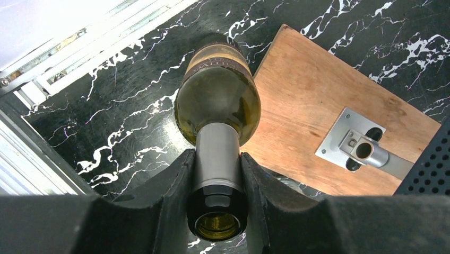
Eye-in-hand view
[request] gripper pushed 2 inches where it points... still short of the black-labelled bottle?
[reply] Nope
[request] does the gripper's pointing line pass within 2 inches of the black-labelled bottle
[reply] Yep
